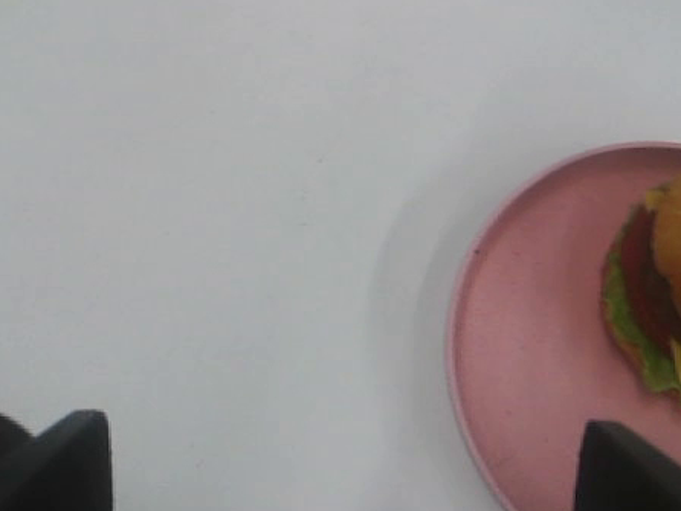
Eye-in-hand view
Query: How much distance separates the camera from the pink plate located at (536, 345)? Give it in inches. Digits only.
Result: 13.2
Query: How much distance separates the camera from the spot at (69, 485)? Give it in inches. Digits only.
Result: 3.8
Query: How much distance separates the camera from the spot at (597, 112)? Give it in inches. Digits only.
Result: 15.2
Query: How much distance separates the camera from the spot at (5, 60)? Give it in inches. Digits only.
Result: 14.6
